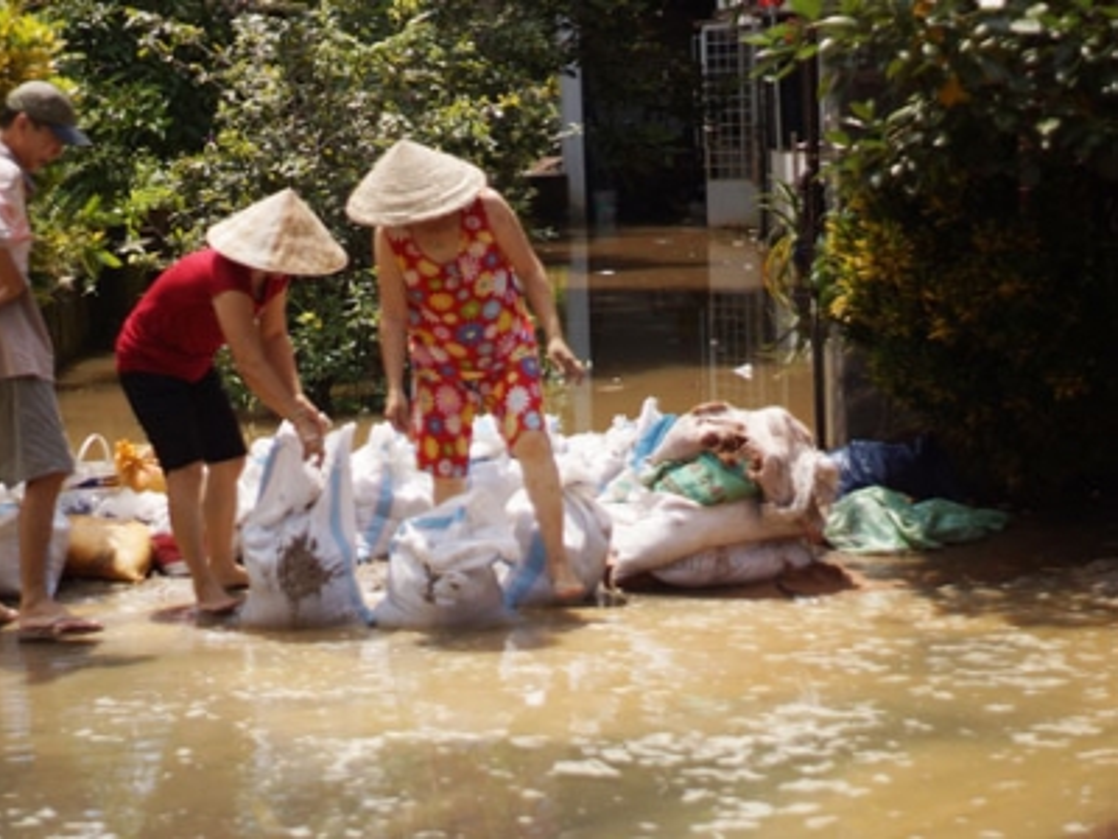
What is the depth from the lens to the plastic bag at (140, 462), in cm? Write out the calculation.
Edges: (140, 443), (140, 491)
True size parallel to the image plane ≈ 19.7 cm
Apparent size = 491 - 443 = 48 px
Focal length ≈ 2540 px
Distance from the camera = focal length × true size / apparent size = 2540 × 19.7 / 48 = 1042.5 cm
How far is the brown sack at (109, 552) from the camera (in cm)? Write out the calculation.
Edges: (67, 548), (151, 548)
True size parallel to the image plane ≈ 32.5 cm
Apparent size = 151 - 67 = 84 px
Distance from the camera = focal length × true size / apparent size = 2540 × 32.5 / 84 = 982.7 cm
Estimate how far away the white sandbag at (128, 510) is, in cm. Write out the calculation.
Edges: (95, 509), (170, 522)
True size parallel to the image plane ≈ 30.8 cm
Apparent size = √((170 - 95)² + (522 - 509)²) = 76 px
Distance from the camera = focal length × true size / apparent size = 2540 × 30.8 / 76 = 1029.4 cm
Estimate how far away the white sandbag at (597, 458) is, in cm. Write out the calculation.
Edges: (557, 452), (630, 451)
True size parallel to the image plane ≈ 29.4 cm
Apparent size = √((630 - 557)² + (452 - 451)²) = 73 px
Distance from the camera = focal length × true size / apparent size = 2540 × 29.4 / 73 = 1023.0 cm
